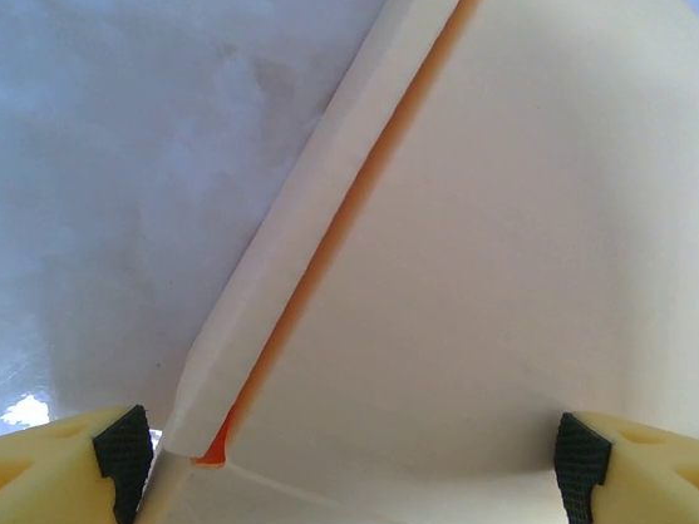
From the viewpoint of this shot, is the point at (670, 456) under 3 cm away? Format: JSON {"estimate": false}
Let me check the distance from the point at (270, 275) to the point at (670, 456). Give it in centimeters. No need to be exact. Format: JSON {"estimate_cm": 7}
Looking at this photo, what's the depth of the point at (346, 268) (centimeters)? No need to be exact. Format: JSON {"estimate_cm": 8}
